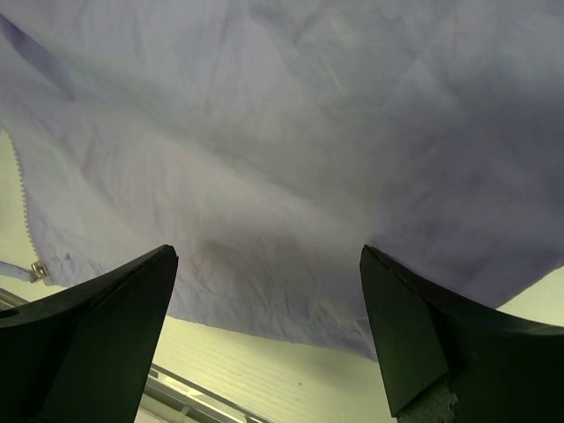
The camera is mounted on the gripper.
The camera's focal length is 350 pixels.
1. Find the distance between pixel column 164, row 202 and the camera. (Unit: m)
~0.194 metres.
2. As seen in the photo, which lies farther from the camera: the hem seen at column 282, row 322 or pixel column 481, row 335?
The hem seen at column 282, row 322.
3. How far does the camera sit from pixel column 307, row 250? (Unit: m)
~0.172 metres.
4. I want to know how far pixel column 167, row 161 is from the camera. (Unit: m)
~0.186 metres.
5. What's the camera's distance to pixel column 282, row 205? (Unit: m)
~0.169 metres.
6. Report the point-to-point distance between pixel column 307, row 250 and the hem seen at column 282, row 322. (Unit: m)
~0.051 metres.
